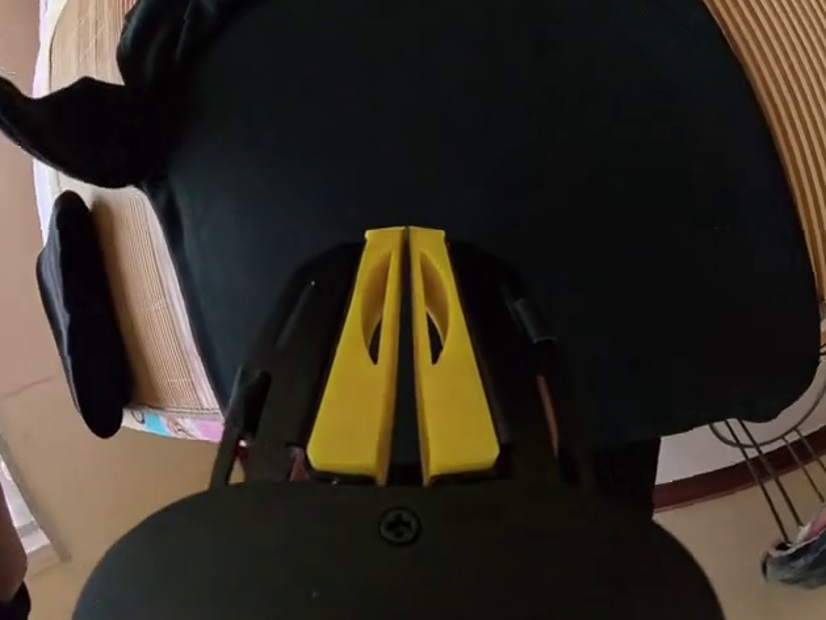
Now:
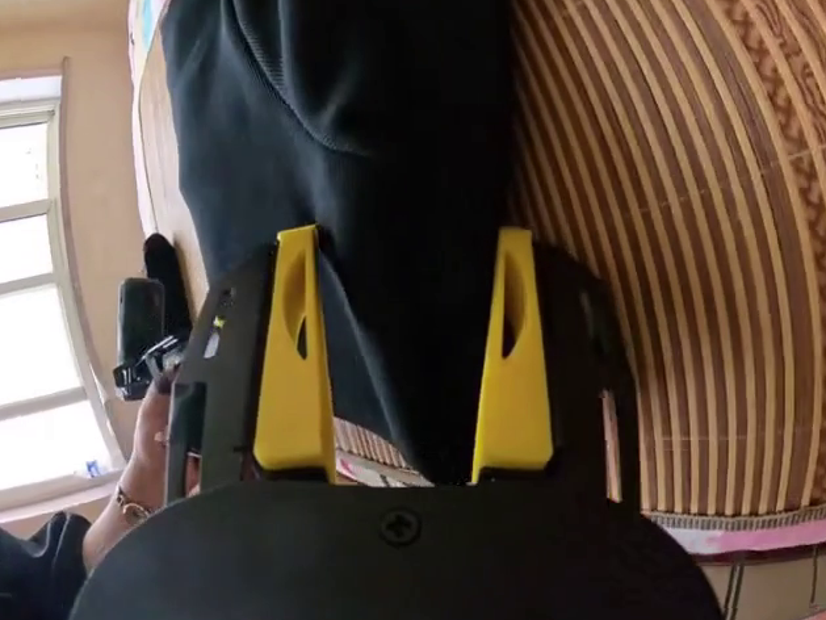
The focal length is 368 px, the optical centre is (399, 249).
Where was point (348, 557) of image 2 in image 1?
on the gripper
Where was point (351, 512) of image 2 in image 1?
on the gripper
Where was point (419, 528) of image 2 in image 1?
on the gripper
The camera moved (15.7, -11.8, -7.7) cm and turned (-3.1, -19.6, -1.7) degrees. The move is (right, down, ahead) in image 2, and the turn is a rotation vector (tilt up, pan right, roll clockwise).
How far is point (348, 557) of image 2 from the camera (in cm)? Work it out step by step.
In image 1: it moves with the camera, so can't triangulate
Depth ≈ 4.1 cm
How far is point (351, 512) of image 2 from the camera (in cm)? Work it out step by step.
In image 1: it moves with the camera, so can't triangulate
Depth ≈ 4.7 cm
